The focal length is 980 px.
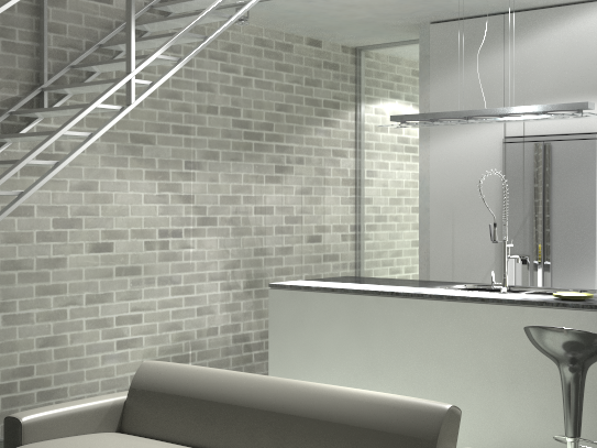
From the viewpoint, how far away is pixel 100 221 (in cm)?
683

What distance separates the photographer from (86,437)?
4.60 metres

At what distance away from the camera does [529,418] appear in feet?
17.6

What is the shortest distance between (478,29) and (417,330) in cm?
293

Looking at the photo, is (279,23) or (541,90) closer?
(541,90)

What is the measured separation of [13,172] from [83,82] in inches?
62.5

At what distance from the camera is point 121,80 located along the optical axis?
5.77 m

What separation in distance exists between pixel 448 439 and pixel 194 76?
442 centimetres

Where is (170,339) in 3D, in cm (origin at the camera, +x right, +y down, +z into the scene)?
(-96, 87, 737)

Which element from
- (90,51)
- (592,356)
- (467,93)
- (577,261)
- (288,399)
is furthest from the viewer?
(467,93)

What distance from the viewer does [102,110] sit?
588 centimetres

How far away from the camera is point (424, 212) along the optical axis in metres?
7.99

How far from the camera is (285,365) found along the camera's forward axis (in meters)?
6.47

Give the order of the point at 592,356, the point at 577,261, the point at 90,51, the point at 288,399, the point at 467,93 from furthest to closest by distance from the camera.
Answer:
the point at 467,93 → the point at 577,261 → the point at 90,51 → the point at 592,356 → the point at 288,399

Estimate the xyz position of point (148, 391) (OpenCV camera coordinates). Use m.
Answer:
(-0.74, 0.82, 4.80)

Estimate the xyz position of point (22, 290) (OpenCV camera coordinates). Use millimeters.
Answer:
(-1795, 429, 6335)

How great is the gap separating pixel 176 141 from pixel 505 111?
2554mm

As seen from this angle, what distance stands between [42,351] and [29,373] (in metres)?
0.17

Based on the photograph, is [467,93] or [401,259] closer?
[467,93]

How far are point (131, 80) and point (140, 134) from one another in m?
1.30

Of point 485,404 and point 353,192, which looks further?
point 353,192

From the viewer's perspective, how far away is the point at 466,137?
305 inches

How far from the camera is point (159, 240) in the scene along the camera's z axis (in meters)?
7.27
